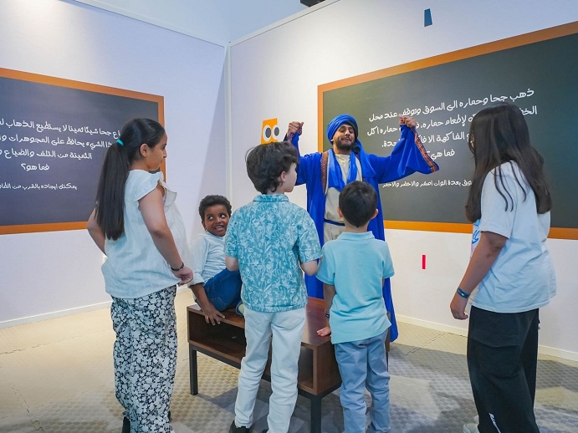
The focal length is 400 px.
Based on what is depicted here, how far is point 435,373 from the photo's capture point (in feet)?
7.53

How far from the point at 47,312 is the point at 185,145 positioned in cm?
203

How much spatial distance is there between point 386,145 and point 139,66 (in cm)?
248

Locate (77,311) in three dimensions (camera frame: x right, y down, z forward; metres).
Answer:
(-1.86, 0.83, 3.53)

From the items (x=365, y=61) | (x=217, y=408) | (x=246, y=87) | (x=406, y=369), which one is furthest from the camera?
(x=246, y=87)

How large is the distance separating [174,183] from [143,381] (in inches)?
116

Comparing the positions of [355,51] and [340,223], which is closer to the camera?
[340,223]

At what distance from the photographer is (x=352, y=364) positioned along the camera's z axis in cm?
149

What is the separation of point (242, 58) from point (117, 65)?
1336mm

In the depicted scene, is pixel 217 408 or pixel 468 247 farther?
pixel 468 247

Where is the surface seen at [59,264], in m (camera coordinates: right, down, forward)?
(-1.96, 0.41, 3.44)

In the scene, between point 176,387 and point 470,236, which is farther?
point 470,236

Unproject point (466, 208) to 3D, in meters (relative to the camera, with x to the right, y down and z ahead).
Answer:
(0.64, -0.03, 1.44)

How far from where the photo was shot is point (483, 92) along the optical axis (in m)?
2.74

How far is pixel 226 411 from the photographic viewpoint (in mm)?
1921

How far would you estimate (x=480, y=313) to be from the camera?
1.37m

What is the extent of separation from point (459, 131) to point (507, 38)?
65 cm

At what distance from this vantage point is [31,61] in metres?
3.25

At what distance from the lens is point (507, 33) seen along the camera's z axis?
262 centimetres

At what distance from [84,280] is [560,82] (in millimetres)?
3912

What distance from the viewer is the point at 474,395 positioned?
4.78 ft

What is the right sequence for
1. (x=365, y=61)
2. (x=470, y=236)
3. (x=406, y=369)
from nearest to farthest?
(x=406, y=369)
(x=470, y=236)
(x=365, y=61)

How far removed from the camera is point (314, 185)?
255 centimetres
